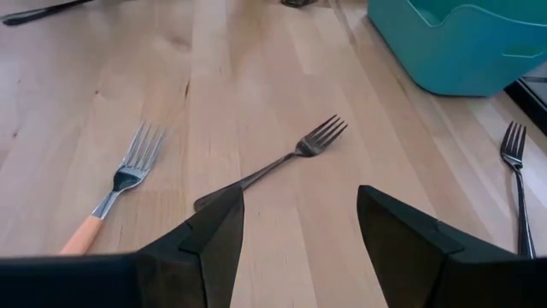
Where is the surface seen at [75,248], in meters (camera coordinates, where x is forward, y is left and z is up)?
(0.191, 0.135, -0.065)

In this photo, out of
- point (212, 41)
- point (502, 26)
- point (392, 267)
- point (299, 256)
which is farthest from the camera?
point (212, 41)

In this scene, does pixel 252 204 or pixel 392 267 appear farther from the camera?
pixel 252 204

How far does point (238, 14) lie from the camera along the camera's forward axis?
41.8 cm

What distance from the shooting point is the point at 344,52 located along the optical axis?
41.1 centimetres

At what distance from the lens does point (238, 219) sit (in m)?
0.09

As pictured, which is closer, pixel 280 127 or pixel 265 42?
pixel 280 127

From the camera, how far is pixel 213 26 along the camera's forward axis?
0.39 metres

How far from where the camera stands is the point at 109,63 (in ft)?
1.01

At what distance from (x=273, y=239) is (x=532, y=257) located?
0.24m

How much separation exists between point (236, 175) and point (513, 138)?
1.160ft

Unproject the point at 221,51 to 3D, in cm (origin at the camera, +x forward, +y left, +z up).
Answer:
(35.7, 6.5, 13.1)

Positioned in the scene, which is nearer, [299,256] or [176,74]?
[299,256]

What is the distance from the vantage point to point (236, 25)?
15.73 inches

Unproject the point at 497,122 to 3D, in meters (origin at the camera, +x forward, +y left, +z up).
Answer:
(0.379, -0.307, 0.043)

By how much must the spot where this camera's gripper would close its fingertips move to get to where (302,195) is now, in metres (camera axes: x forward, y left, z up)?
(0.147, -0.017, -0.019)

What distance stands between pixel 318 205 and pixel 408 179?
10.9cm

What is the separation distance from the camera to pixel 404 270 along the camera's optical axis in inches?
2.93

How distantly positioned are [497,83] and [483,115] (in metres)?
0.04

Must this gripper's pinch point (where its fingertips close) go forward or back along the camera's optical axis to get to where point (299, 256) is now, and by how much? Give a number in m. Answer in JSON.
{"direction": "forward", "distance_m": 0.114}

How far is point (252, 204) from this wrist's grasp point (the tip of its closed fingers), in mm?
138

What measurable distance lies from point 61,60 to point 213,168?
0.21m

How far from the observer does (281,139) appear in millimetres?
291

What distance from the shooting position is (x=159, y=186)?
0.771 feet

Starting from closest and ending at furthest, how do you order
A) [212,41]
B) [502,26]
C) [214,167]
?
[214,167]
[502,26]
[212,41]

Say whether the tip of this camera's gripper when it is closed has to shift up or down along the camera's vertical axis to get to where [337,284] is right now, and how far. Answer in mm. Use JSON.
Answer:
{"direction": "down", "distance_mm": 82}

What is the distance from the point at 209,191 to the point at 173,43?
0.21 metres
